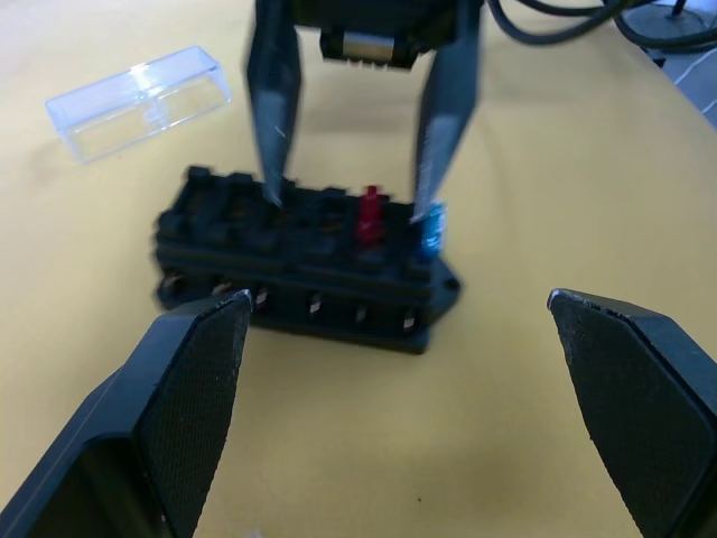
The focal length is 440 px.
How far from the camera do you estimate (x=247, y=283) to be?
0.144 m

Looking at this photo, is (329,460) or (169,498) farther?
(329,460)

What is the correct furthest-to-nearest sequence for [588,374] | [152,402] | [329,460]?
1. [329,460]
2. [588,374]
3. [152,402]

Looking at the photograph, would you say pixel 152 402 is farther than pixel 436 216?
No

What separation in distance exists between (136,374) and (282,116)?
0.368ft

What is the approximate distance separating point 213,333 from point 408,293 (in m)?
0.069

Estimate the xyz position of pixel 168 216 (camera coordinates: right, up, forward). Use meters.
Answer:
(-0.062, 0.016, 0.148)

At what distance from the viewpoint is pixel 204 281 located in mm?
150

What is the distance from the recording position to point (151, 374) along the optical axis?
0.206ft

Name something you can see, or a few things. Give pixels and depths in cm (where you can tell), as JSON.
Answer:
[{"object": "teal-blue fuse", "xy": [431, 231], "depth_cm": 14.0}, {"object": "clear cover", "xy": [140, 101]}, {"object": "red fuse", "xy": [371, 212], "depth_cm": 14.1}]

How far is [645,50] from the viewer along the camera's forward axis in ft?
0.797

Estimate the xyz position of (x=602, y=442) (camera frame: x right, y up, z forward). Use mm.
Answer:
(47, -33, 79)

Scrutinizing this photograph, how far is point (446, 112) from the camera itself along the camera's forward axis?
0.137m

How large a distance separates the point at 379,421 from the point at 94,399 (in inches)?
3.36

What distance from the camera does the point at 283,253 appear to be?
0.459ft

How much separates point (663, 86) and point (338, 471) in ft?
0.832

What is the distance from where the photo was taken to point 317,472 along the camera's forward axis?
0.119 m

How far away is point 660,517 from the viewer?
64mm
